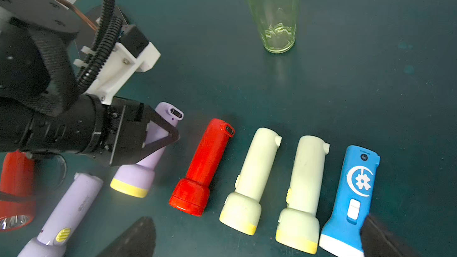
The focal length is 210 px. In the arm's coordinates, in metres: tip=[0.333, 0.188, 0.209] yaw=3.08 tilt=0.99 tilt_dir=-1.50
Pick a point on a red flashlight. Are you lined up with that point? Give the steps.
Red flashlight: at (189, 198)
Where the gripper would land if lowered straight down: (281, 234)
Gap right in the image ≈ -0.115 m
Gap up in the image ≈ 0.037 m
Image right, in the arm's axes = (cos(yaw), sin(yaw)) = (cos(3.08), sin(3.08)) = (-0.998, 0.062)
Image up, in the arm's axes = (-sin(yaw), cos(yaw)) = (-0.062, -0.998)
Move = gap right × image right + gap up × image up = -0.115 × (-0.998, 0.062) + 0.037 × (-0.062, -0.998) = (0.112, -0.044) m
Target = tip + move = (0.333, 0.188) + (0.112, -0.044) = (0.445, 0.144) m
Distance to move = √(0.112² + (-0.044)²) = 0.120 m
Lined up (within 0.02 m)? 0.120 ≥ 0.02, so no
